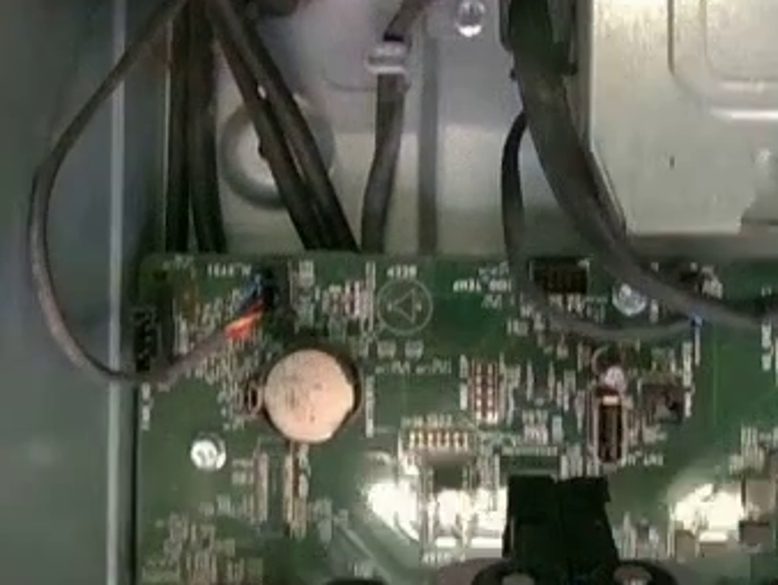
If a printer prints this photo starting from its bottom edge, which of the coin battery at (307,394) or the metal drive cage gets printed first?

The coin battery.

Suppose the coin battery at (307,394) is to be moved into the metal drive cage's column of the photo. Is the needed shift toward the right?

Yes.

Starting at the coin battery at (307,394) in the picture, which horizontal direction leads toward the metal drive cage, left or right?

Right.

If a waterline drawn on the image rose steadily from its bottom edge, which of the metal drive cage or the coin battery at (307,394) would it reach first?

The coin battery.

